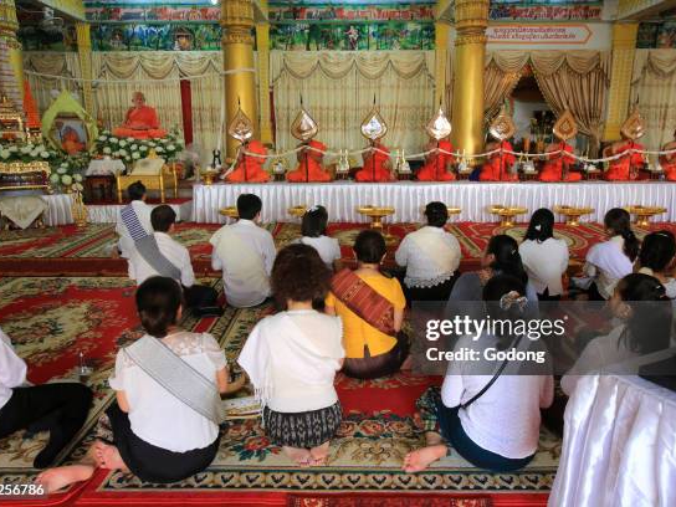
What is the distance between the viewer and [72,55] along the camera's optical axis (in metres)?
11.6

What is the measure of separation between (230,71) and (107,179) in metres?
2.76

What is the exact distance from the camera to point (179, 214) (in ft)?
25.0

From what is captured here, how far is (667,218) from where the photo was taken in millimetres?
7321

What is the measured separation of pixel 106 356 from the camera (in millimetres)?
3253

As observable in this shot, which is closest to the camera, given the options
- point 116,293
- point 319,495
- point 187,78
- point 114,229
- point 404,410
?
point 319,495

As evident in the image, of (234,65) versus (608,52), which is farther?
(608,52)

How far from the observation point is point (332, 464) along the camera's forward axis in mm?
2157

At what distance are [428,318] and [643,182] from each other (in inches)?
214

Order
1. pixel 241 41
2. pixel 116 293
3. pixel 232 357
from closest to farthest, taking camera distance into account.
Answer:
pixel 232 357 < pixel 116 293 < pixel 241 41

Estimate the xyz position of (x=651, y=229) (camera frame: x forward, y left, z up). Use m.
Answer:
(6.73, -4.14, 0.32)

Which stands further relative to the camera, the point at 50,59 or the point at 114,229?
the point at 50,59

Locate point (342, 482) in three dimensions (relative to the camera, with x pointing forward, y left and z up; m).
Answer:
(2.04, -0.02, -0.91)

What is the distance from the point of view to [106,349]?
3345mm

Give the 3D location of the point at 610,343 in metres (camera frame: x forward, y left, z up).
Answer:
(1.92, -1.02, -0.34)

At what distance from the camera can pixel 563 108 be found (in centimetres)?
1158

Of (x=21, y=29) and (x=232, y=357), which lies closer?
(x=232, y=357)

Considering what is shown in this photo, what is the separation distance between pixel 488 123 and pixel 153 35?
26.2ft

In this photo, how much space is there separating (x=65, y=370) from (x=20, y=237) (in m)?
4.22

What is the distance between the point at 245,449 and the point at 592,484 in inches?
55.8

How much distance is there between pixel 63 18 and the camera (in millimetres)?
10971

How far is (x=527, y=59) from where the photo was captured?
37.0 feet

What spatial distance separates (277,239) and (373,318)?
13.1 ft
